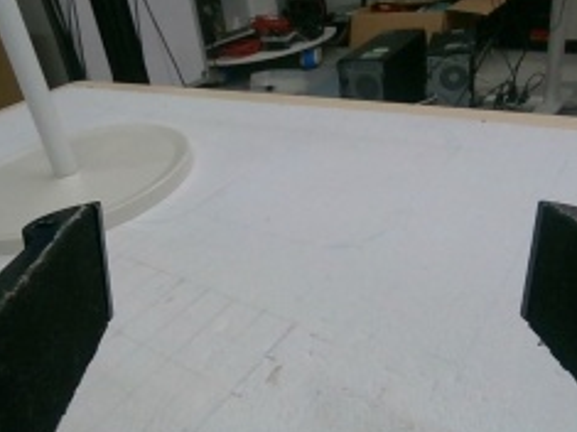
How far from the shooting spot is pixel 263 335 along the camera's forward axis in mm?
251

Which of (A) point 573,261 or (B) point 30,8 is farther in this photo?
(B) point 30,8

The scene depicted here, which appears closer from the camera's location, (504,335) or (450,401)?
(450,401)

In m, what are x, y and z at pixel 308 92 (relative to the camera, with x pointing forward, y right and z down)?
(2.889, 0.102, -0.670)

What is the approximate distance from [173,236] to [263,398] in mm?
152

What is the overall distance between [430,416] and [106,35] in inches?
64.26

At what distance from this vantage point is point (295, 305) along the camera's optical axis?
10.48 inches

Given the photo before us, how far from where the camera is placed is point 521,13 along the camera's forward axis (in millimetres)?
2776

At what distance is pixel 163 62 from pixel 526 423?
2610 mm

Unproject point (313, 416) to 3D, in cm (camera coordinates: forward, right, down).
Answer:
(20.7, 0.9, 7.7)

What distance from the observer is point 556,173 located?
1.116 ft

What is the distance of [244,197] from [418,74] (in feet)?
5.839

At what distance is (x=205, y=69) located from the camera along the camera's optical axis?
9.542 feet

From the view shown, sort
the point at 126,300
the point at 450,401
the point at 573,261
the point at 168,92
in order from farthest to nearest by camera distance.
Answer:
1. the point at 168,92
2. the point at 126,300
3. the point at 450,401
4. the point at 573,261

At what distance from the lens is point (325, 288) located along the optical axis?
274 mm

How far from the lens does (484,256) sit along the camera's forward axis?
0.278m

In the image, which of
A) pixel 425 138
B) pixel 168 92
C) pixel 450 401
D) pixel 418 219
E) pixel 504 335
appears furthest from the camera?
pixel 168 92

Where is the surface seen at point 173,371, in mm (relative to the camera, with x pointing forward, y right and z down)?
(238, -52, 70)

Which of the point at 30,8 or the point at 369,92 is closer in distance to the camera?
the point at 369,92

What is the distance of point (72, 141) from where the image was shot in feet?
1.666

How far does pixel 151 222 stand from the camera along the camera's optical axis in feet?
1.193

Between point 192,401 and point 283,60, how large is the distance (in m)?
3.320
